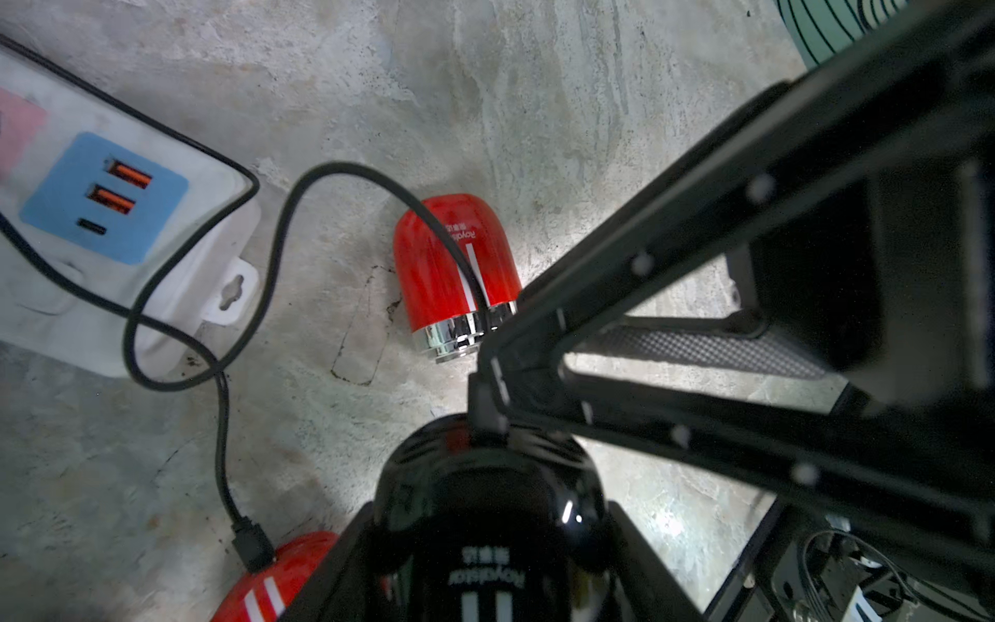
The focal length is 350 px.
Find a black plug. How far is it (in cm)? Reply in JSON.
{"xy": [253, 545], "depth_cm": 12.8}
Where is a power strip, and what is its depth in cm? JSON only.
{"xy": [109, 191], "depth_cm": 11.9}
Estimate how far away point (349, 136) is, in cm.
17.9
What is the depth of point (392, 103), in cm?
18.9
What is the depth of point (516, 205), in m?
0.21
